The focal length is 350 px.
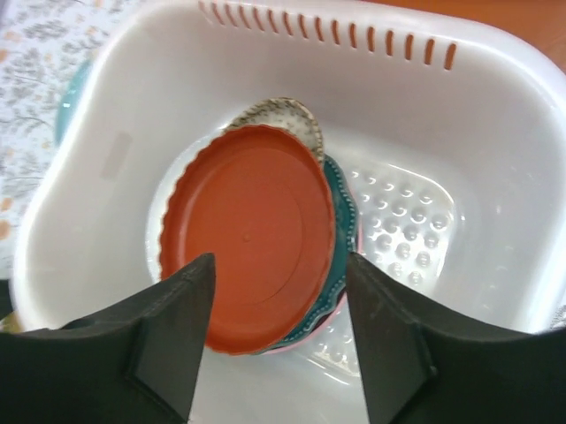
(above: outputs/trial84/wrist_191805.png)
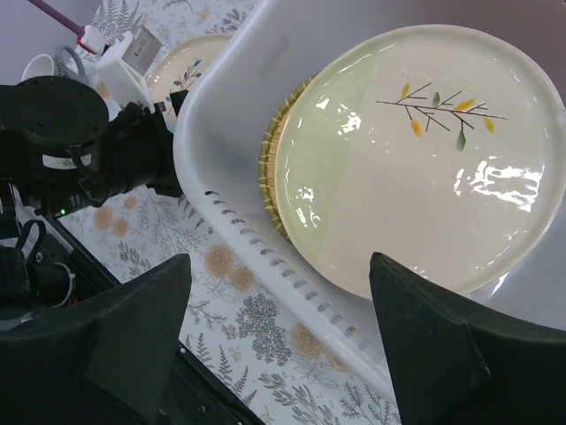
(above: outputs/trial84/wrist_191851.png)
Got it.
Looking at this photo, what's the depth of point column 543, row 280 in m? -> 0.313
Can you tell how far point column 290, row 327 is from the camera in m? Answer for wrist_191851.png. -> 0.393
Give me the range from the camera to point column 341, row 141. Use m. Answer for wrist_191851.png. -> 0.289
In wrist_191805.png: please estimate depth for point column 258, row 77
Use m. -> 0.302
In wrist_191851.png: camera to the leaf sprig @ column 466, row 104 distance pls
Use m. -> 0.246
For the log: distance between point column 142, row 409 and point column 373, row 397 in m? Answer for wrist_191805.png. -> 0.063
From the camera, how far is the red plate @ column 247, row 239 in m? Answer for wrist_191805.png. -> 0.280
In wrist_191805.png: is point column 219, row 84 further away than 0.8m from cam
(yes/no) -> no
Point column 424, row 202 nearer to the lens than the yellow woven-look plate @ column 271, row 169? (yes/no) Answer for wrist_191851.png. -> yes
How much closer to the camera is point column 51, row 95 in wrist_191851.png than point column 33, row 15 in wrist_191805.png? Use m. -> 0.342
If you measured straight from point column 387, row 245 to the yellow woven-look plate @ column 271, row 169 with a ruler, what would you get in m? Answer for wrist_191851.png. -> 0.129
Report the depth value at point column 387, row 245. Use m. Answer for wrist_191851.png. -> 0.263
